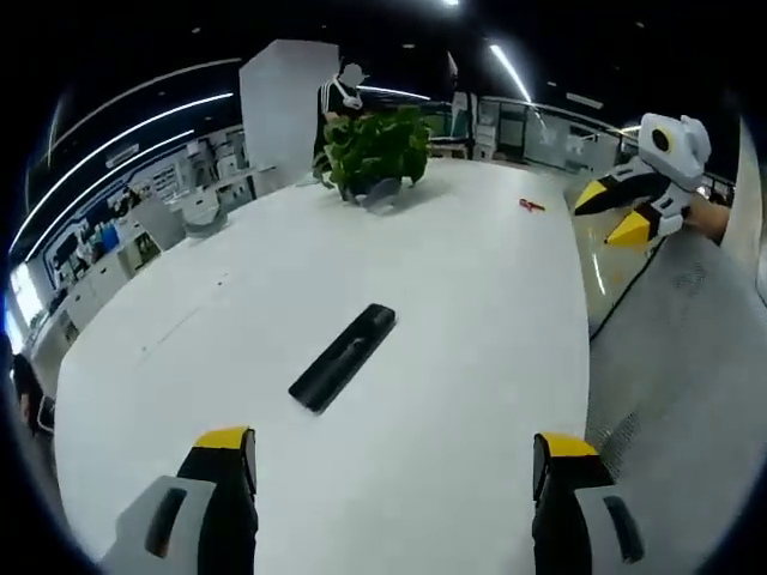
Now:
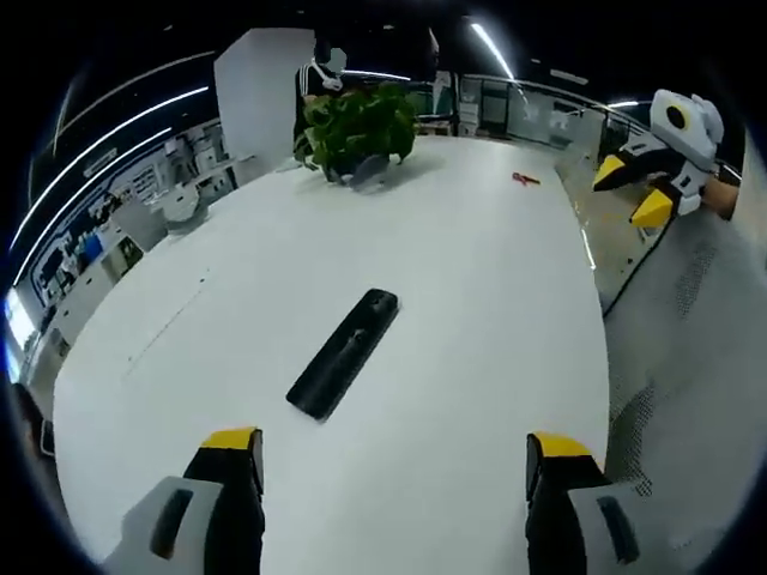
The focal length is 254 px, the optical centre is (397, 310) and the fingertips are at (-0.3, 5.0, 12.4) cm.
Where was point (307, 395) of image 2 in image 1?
[308, 390]
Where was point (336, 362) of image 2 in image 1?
[335, 365]
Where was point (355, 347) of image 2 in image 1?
[353, 353]
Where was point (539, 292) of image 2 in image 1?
[529, 312]
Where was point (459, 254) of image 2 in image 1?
[458, 275]
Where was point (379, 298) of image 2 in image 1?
[378, 312]
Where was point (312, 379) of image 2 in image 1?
[313, 376]
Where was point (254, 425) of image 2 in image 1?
[247, 425]
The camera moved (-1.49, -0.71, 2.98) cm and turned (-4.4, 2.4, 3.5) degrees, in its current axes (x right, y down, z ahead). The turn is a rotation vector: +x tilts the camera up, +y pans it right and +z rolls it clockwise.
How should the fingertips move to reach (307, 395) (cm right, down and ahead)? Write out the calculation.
Match in image 1: (308, 390)
Lens distortion: small
With the camera's turn undone = (308, 390) rotated by (4.4, -2.4, -3.5) degrees = (302, 376)
Parallax in y = 376 - 395 = -19 px
Pixels from centre = 376 - 310 = 66 px
Depth = (focal length × move down - pixels from centre × move ahead) / parallax = (254 × (-0.71) - 66 × 2.98) / (-19) = (-180.34 - 196.68) / (-19) = -377.02 / (-19) = 19.8 cm
Right of the camera ≈ -7.6 cm
Down from the camera ≈ 7.3 cm
Offset = (right, down, depth) - fingertips = (-7.6, 7.3, 19.8) - (-0.3, 5.0, 12.4) = (-7.3, 2.3, 7.4) cm
Is that point where the fingertips would close? no
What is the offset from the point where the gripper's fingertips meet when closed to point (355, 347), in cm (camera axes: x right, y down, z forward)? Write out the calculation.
Match in image 1: (353, 353)
Lens distortion: small
With the camera's turn undone = (353, 353) rotated by (4.4, -2.4, -3.5) degrees = (345, 336)
Parallax in y = 336 - 347 = -11 px
Pixels from centre = 336 - 310 = 26 px
Depth = (focal length × move down - pixels from centre × move ahead) / parallax = (254 × (-0.71) - 26 × 2.98) / (-11) = (-180.34 - 77.48) / (-11) = -257.82 / (-11) = 23.4 cm
Right of the camera ≈ -3.9 cm
Down from the camera ≈ 3.6 cm
Offset = (right, down, depth) - fingertips = (-3.9, 3.6, 23.4) - (-0.3, 5.0, 12.4) = (-3.6, -1.4, 11.0) cm
Is that point where the fingertips would close? no
